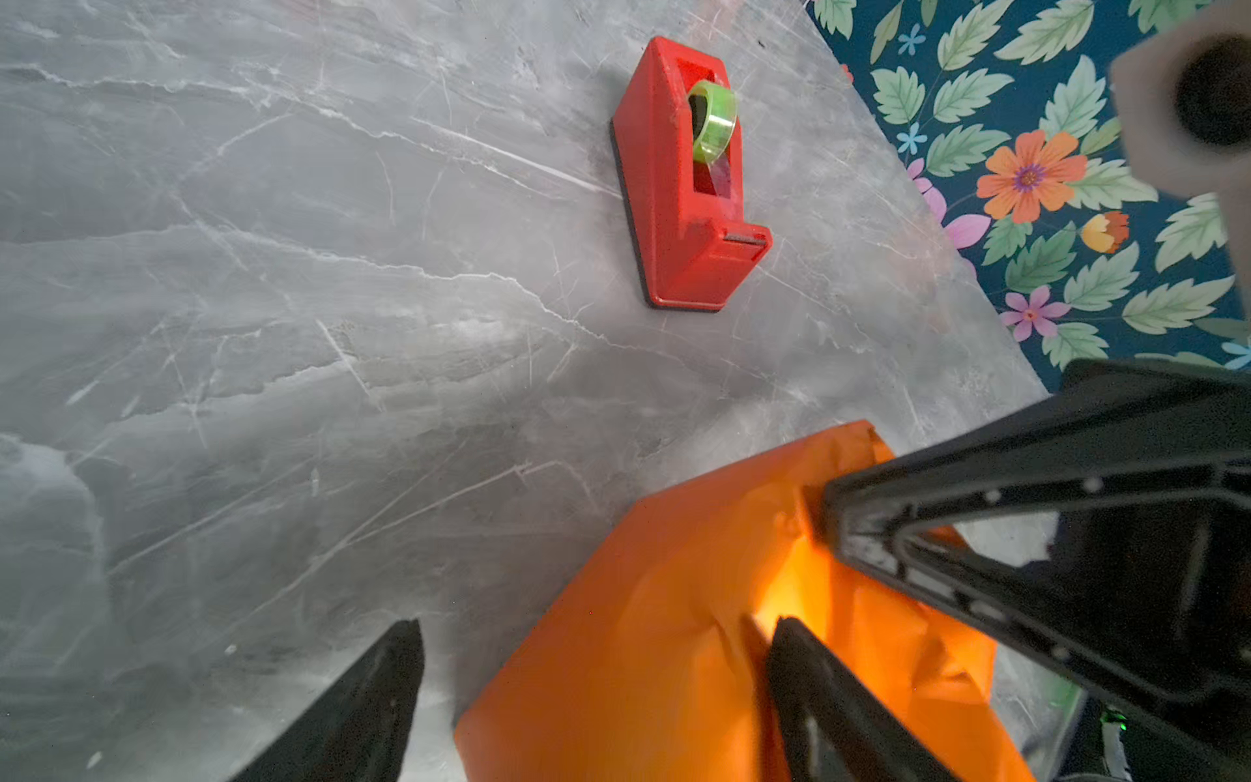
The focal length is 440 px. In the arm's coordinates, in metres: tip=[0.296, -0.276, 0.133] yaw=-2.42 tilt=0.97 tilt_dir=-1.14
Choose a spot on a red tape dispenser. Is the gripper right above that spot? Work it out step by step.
Red tape dispenser: pixel (697, 191)
Where the gripper would land: (501, 626)
Error right in the image ≈ 0.086 m
Error up in the image ≈ 0.224 m
Image right, in the arm's axes = (cos(yaw), sin(yaw)) = (cos(-2.42), sin(-2.42)) = (-0.751, -0.661)
Image up, in the arm's axes = (-sin(yaw), cos(yaw)) = (0.661, -0.751)
Move = error right × image right + error up × image up = 0.086 × (-0.751, -0.661) + 0.224 × (0.661, -0.751) = (0.083, -0.225) m
Goal = tip + move = (0.296, -0.276) + (0.083, -0.225) = (0.379, -0.501) m
Distance to move = √(0.083² + (-0.225)²) = 0.240 m
Lined up (within 0.02 m)? 0.240 ≥ 0.02, so no
